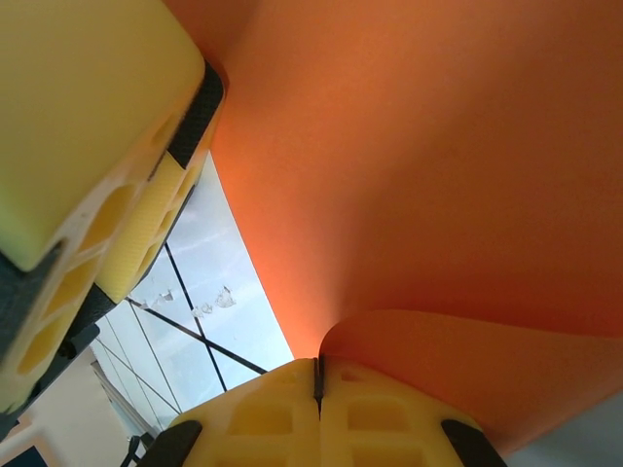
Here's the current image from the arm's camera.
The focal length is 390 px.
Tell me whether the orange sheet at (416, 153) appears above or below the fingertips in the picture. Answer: Above.
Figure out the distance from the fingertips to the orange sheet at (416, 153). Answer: 5.9cm.
